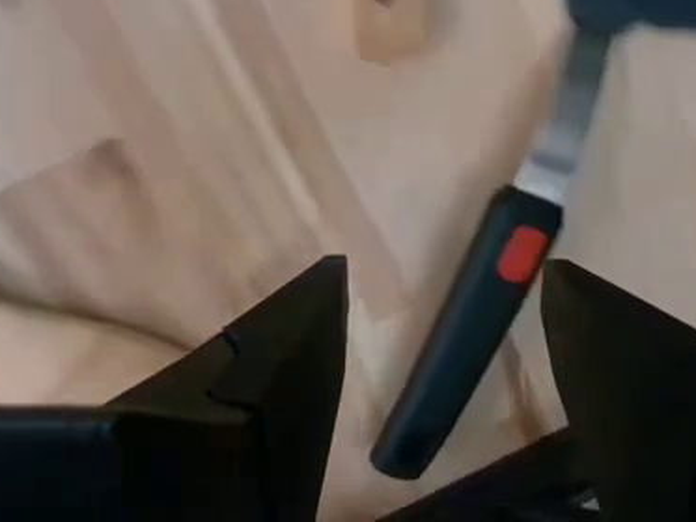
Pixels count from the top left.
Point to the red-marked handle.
(469, 334)
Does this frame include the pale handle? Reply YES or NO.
NO
